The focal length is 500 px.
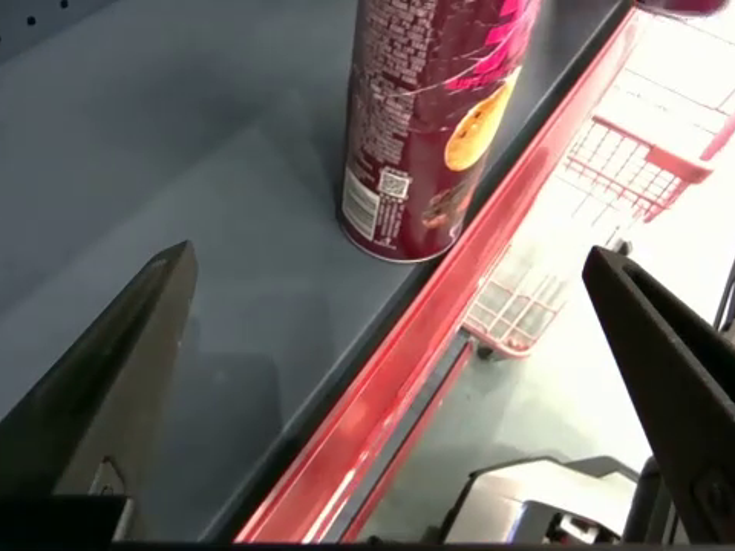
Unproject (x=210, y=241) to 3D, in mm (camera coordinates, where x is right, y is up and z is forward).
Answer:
(-79, 17, 249)

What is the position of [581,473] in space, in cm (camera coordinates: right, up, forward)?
(40.5, -37.7, 94.9)

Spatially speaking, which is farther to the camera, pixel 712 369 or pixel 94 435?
pixel 712 369

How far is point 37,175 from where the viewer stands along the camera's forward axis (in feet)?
0.865

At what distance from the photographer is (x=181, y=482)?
189 mm

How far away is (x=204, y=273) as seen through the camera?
0.786 feet

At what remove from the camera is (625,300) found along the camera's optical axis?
110 mm

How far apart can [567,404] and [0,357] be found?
1258mm

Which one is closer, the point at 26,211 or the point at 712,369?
the point at 712,369

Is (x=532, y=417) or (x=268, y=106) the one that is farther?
(x=532, y=417)

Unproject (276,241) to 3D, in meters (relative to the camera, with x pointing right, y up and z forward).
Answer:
(-0.046, 0.017, 0.252)

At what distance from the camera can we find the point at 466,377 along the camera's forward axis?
122.5 centimetres

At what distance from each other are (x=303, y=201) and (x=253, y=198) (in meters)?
0.027

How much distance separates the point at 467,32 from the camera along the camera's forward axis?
6.44 inches

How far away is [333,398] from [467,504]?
793 millimetres

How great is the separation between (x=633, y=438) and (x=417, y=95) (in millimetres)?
1297

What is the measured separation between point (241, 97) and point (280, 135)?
4.2 centimetres

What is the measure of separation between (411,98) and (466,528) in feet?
2.873

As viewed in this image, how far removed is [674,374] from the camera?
9.4 centimetres

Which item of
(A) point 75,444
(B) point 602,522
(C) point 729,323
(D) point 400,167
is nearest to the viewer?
(A) point 75,444

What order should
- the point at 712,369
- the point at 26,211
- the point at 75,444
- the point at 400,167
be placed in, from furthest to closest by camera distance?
1. the point at 26,211
2. the point at 400,167
3. the point at 712,369
4. the point at 75,444

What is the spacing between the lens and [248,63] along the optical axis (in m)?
0.325

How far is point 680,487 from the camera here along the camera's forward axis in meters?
0.092
